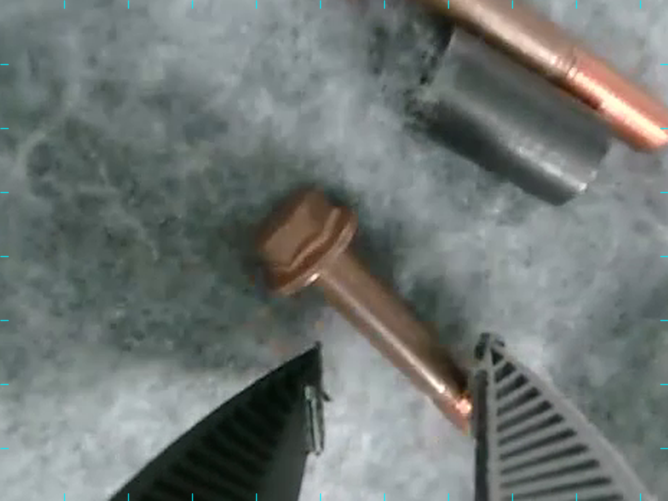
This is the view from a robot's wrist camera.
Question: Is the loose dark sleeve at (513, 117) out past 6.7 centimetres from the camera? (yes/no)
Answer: Yes

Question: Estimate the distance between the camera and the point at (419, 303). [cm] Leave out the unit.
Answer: 12.5

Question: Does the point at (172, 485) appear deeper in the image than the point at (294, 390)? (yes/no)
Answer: No

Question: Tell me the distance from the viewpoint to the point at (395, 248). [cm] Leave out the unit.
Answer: 12.3

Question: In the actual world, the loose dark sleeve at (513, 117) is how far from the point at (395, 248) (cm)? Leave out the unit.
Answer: 3.2

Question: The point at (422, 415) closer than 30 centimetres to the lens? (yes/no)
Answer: Yes

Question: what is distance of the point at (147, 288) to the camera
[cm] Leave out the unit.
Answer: 11.7

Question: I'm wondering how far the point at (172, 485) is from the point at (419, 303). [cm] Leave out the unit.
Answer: 5.7

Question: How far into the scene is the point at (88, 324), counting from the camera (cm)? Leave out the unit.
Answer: 11.6

